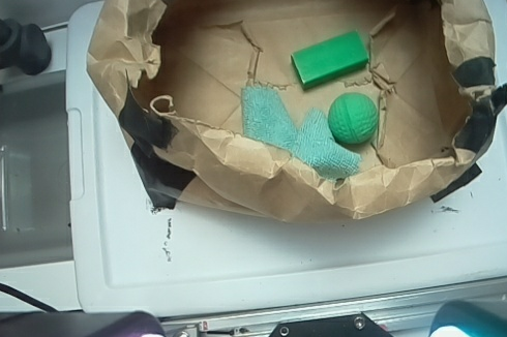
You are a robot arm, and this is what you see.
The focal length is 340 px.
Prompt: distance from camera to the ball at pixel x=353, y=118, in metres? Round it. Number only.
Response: 0.27

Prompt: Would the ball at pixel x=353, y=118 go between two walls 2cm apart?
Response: nope

